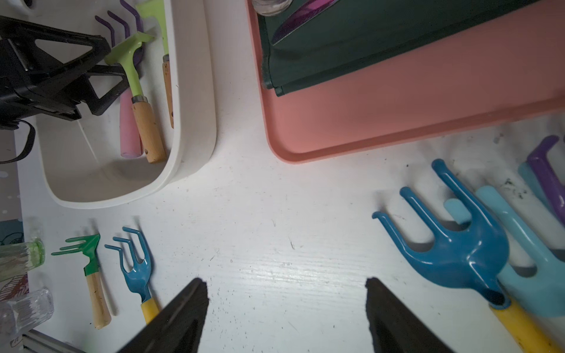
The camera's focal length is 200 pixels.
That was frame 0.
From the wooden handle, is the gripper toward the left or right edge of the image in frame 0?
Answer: right
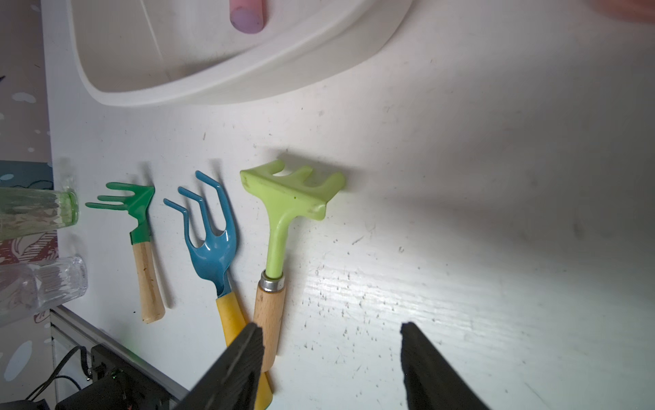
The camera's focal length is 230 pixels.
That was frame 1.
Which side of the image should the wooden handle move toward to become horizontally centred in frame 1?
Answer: right
